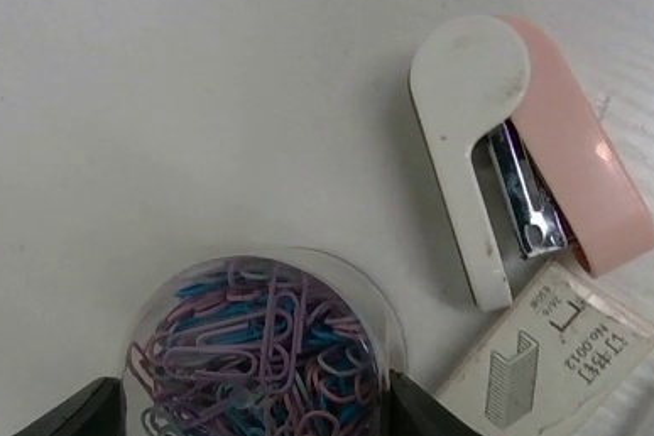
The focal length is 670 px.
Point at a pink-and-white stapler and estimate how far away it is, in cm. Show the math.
Position in the image: (528, 181)
Endpoints: (482, 16), (560, 248)
Size in pixels = √((560 - 482)² + (248 - 16)²) = 245 px
Real size ≈ 5.3 cm
Depth = focal length × real size / size in pixels = 670 × 5.3 / 245 = 14.5 cm
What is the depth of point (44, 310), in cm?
20.9
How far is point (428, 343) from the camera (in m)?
0.18
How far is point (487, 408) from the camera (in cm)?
15.9
